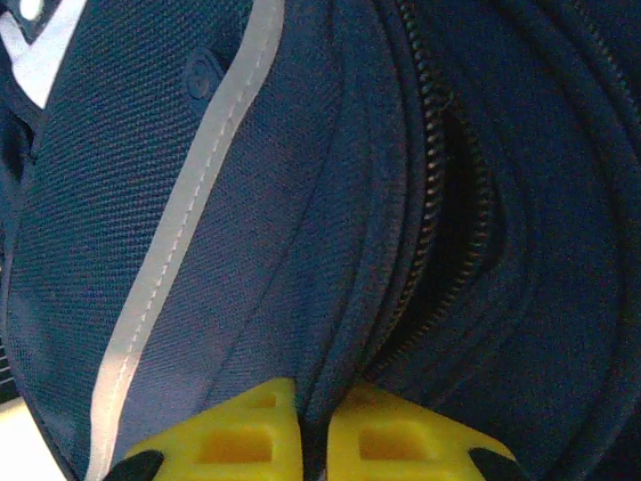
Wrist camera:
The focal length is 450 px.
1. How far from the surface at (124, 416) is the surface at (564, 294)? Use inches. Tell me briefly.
The straight-line distance between the surface at (564, 294) and the surface at (124, 416) is 5.4in.
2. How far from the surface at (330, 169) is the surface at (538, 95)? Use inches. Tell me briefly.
The straight-line distance between the surface at (538, 95) and the surface at (330, 169) is 1.7in.
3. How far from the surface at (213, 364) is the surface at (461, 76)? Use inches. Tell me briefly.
The straight-line distance between the surface at (461, 76) and the surface at (213, 364) is 3.7in.
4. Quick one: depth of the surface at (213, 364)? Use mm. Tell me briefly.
The distance from the camera to the surface at (213, 364) is 121mm.
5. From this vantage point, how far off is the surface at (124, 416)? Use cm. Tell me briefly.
The camera sees the surface at (124, 416) at a depth of 14.9cm.
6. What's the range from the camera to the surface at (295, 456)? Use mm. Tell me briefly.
The depth of the surface at (295, 456) is 63mm.
